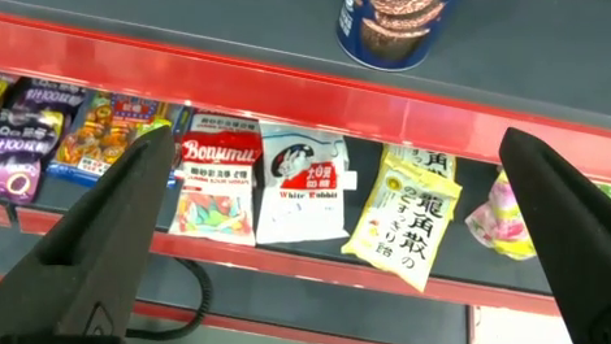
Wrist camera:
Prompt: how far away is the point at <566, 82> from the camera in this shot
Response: Somewhere near 29.9 centimetres.

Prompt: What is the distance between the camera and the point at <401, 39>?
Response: Its depth is about 25.0 centimetres.

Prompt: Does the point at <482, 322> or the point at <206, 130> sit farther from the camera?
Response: The point at <482, 322>, by depth.

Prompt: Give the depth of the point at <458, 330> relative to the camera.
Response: Approximately 100.5 centimetres.

